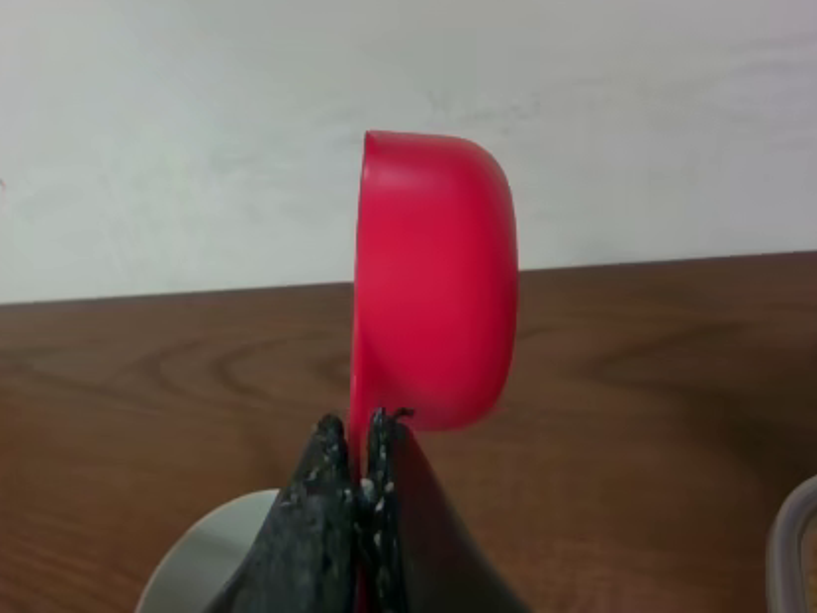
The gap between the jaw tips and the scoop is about 40 millimetres.
